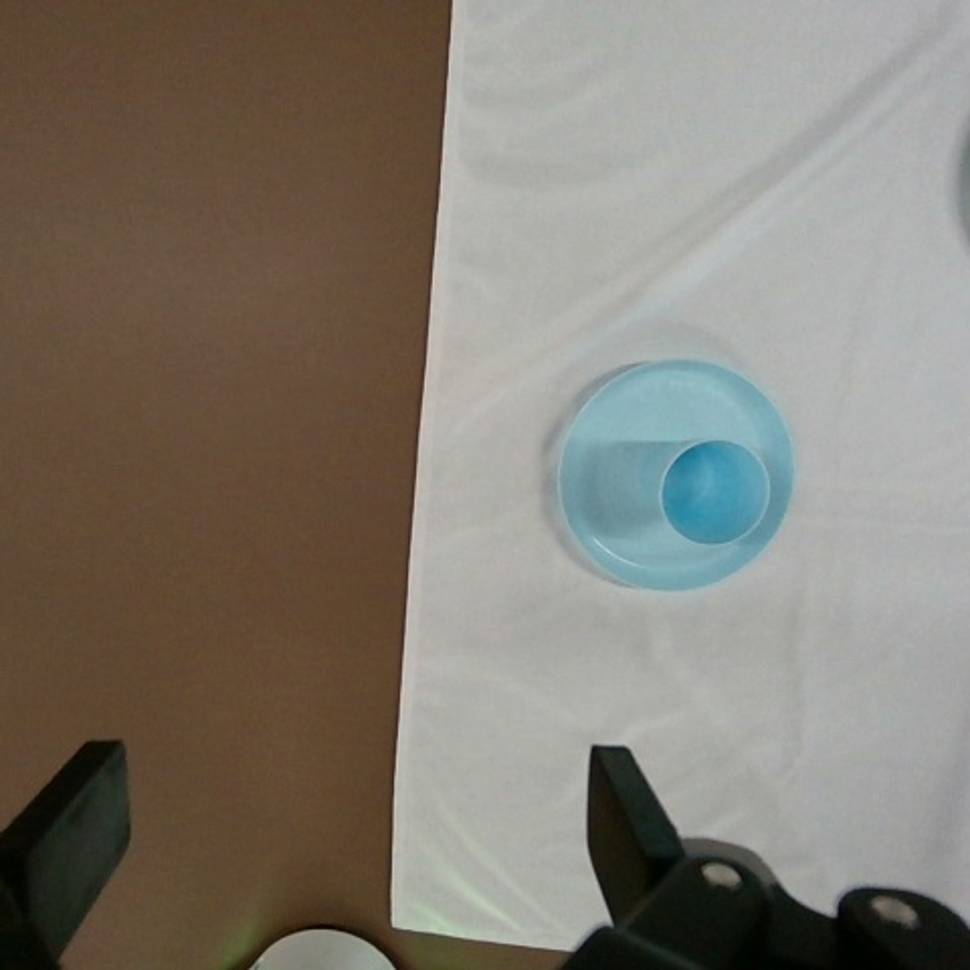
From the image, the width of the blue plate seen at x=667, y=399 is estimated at 186 millimetres.
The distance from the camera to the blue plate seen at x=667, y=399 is 621 millimetres.
